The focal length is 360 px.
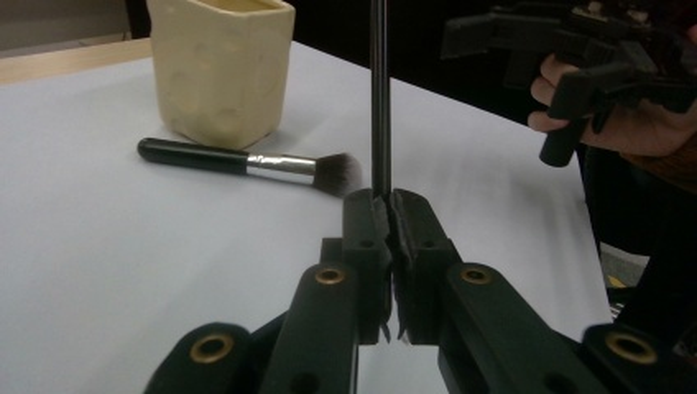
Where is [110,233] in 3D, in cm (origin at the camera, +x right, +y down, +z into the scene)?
(-13.6, 2.1, 20.2)

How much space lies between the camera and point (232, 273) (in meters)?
0.201

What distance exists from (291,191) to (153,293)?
12.0cm

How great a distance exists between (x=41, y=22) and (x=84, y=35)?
136mm

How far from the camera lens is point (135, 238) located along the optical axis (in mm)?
204

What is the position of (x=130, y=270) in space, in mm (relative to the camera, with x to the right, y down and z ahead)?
(-115, 38, 187)

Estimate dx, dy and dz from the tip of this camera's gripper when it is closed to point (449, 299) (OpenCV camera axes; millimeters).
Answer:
(10, 12, -45)

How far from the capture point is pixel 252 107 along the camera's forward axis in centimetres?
27.2

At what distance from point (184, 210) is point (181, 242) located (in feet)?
0.091

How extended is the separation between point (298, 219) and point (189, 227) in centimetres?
6.9

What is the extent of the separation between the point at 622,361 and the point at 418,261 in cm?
3.6

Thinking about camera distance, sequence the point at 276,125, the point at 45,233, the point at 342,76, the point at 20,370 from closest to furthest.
the point at 20,370, the point at 45,233, the point at 276,125, the point at 342,76

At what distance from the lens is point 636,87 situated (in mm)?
174

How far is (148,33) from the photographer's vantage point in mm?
1179

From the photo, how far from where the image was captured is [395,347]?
188mm

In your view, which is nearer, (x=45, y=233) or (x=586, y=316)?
(x=45, y=233)

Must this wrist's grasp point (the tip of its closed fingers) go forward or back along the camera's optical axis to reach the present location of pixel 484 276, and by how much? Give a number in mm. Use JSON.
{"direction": "back", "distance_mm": 43}

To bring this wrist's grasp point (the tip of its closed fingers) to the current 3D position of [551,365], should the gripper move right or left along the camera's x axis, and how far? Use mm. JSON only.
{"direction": "right", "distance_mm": 18}

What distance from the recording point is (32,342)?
0.150 m

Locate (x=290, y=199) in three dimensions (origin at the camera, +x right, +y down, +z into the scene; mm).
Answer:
(-43, 1, 263)

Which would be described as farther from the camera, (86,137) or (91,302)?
(86,137)

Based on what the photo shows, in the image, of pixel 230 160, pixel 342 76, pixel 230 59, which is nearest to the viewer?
pixel 230 59

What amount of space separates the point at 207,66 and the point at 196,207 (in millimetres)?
96

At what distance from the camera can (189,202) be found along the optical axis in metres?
0.236

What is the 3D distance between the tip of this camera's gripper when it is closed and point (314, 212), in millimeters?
149

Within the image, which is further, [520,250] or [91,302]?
[520,250]

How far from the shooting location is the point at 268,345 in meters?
0.063
